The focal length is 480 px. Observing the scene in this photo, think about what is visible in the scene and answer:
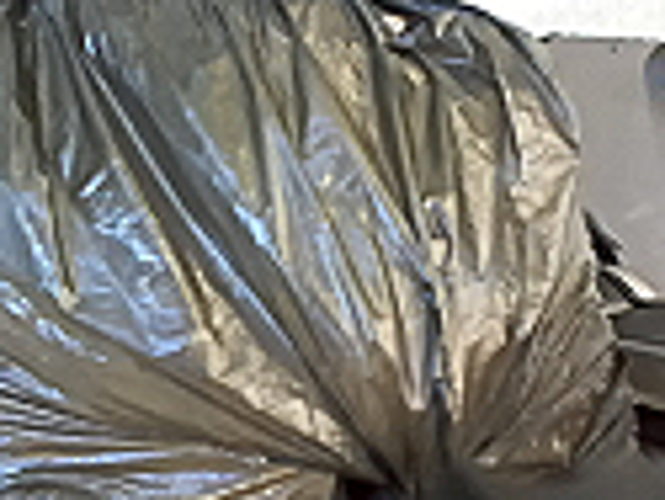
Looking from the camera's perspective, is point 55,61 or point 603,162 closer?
point 55,61

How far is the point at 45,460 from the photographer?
0.169m

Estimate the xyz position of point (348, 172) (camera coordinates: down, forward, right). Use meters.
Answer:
(-0.022, 0.138, 0.004)

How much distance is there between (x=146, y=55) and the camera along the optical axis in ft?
0.503

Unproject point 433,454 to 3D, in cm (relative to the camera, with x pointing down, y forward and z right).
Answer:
(5.8, 13.8, 2.8)

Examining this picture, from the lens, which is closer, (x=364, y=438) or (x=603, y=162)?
(x=364, y=438)

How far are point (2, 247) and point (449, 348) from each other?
0.153 metres

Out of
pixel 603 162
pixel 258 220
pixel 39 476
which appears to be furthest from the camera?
pixel 603 162

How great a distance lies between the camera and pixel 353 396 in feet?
0.439

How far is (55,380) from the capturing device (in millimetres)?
163

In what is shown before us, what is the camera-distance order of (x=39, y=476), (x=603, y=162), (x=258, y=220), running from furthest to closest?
1. (x=603, y=162)
2. (x=39, y=476)
3. (x=258, y=220)

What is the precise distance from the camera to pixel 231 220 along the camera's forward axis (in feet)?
0.461

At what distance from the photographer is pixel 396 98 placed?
146mm

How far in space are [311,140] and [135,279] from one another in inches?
2.72

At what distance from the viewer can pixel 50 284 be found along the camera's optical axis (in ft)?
0.513

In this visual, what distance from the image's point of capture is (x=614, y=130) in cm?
54.5

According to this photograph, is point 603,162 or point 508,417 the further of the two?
point 603,162

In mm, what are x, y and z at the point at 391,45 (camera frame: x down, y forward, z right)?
(-66, 156, 18)

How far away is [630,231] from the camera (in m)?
0.550

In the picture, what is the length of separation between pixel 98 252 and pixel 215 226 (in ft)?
0.139

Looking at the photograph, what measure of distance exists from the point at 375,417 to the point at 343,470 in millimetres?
21

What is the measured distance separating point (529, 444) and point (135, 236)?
0.138 m
